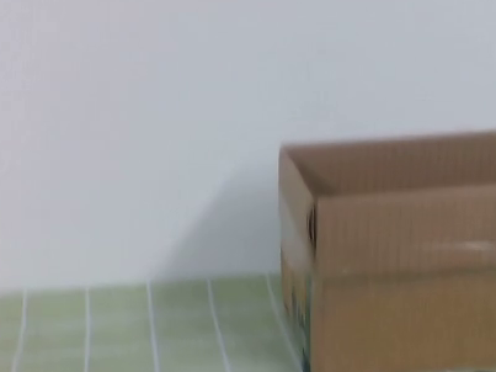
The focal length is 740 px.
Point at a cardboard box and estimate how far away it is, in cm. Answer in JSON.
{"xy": [463, 249], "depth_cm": 45.1}
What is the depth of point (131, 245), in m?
0.606
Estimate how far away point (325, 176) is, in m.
0.528
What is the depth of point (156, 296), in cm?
60.8
